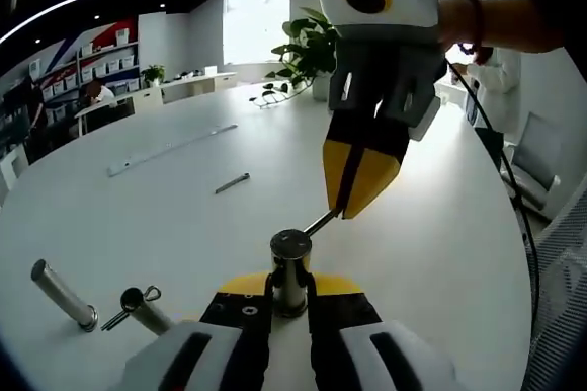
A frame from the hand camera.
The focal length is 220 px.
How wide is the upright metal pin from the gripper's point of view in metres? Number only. 0.018
